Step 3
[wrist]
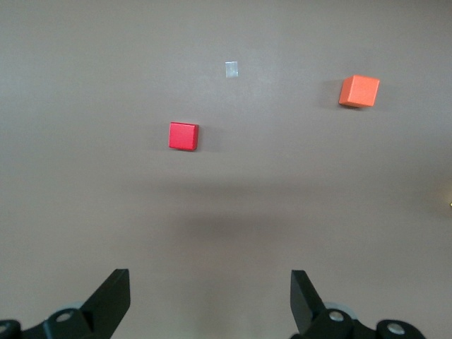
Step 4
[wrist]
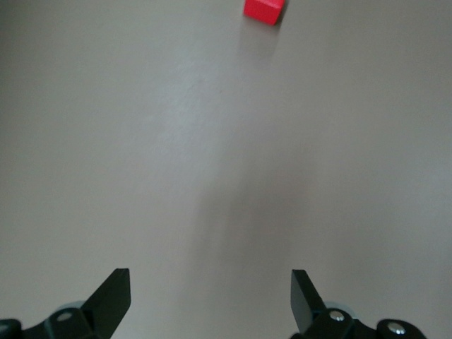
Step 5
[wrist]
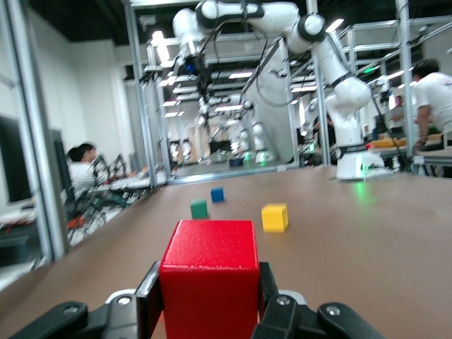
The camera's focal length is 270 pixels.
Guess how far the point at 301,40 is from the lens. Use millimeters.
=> 1084 mm
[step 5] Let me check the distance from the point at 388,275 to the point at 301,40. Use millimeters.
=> 975 mm
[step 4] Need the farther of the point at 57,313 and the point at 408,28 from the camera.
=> The point at 408,28
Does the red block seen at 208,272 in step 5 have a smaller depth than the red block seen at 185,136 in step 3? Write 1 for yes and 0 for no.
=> 1
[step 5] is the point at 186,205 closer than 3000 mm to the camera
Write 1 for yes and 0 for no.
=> 1
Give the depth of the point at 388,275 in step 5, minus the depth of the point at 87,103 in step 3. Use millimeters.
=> -183 mm
